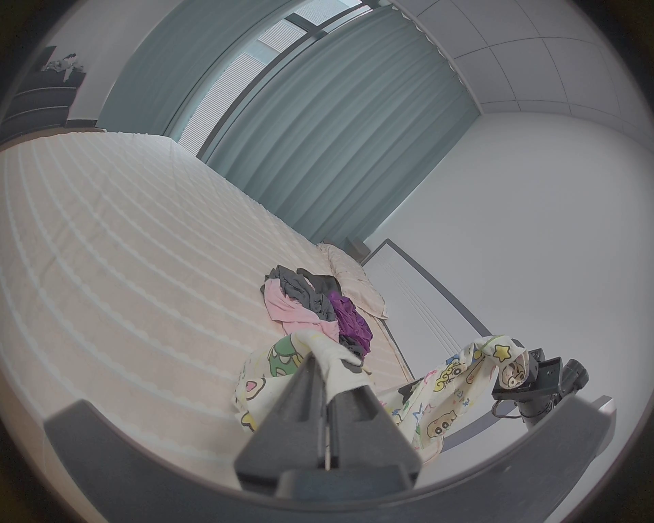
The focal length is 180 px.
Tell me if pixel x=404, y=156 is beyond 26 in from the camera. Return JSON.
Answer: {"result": true}
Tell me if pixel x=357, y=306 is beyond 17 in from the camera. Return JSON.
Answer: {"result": true}
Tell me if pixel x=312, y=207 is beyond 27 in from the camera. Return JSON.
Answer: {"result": true}
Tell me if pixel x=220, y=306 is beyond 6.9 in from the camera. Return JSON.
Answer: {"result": true}
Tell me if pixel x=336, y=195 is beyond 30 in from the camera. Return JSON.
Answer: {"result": true}
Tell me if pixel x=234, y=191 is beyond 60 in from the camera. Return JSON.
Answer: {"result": false}
